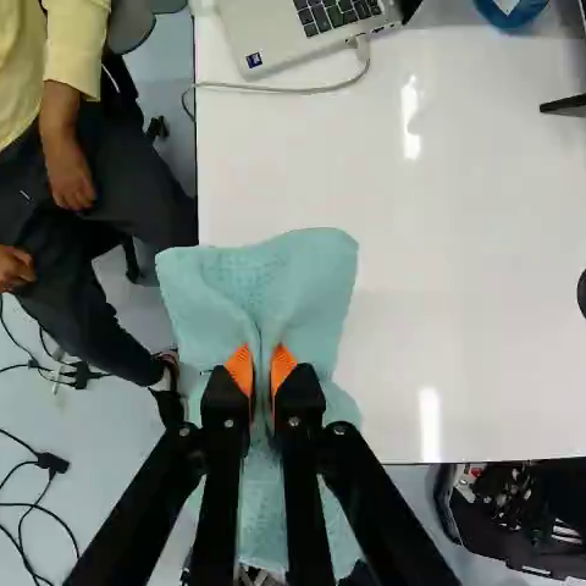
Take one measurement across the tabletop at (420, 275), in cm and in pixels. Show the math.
True size ≈ 55.5 cm
Edge pixels: (414, 24), (425, 461)
Size in the image = √((425 - 414)² + (461 - 24)²) = 437 px
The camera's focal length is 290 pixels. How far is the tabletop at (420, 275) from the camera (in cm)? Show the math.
Distance = focal length · true size / size in the image = 290 · 55.5 / 437 = 36.8 cm
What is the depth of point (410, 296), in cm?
35.1
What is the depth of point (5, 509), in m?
1.183
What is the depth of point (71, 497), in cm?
116.3
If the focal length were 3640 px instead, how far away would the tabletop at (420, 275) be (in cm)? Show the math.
Distance = focal length · true size / size in the image = 3640 · 55.5 / 437 = 462.3 cm
